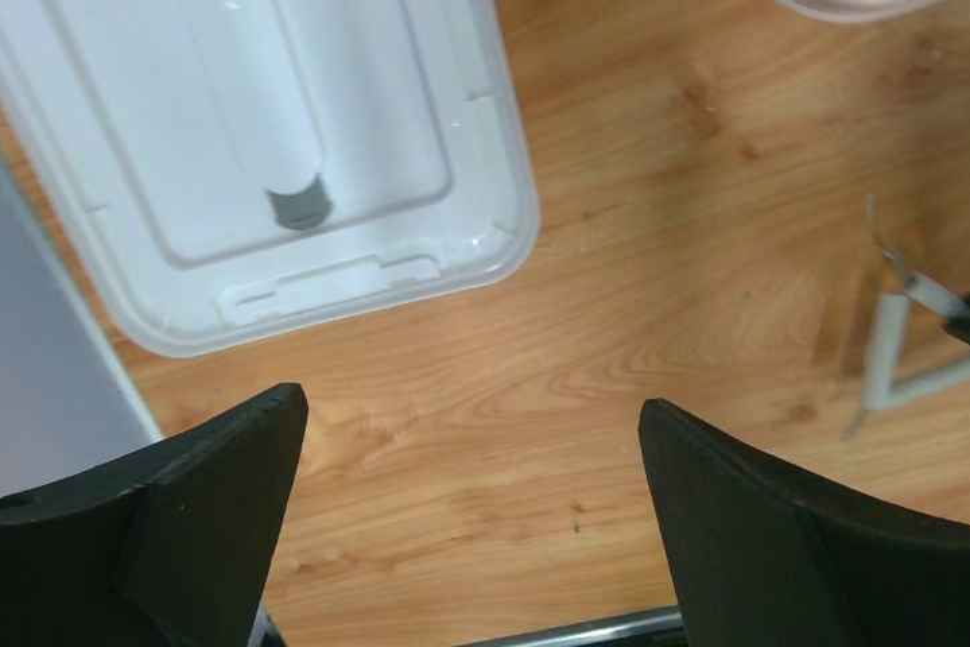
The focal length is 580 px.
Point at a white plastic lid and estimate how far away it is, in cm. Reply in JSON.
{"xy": [160, 121], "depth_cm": 27.0}
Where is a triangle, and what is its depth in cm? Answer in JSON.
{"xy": [893, 353], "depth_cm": 28.9}
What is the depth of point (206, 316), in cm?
30.3
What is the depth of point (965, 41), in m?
0.240
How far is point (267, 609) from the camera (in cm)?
38.3
